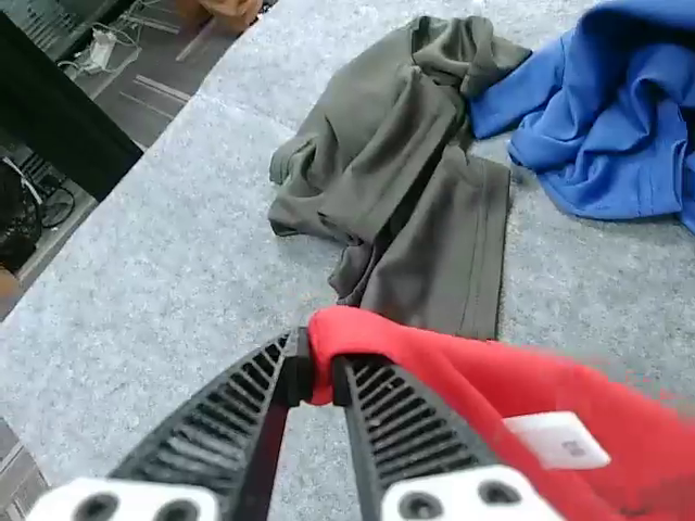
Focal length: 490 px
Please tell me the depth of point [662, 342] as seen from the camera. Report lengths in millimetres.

Around 243 mm.

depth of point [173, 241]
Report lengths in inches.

Around 15.0 in.

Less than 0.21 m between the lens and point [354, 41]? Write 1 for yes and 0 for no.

0

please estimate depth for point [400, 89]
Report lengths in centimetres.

Around 31.7 cm.

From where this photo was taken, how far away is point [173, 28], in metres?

Around 1.754 m.

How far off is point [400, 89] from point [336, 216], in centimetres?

Around 9.4 cm.

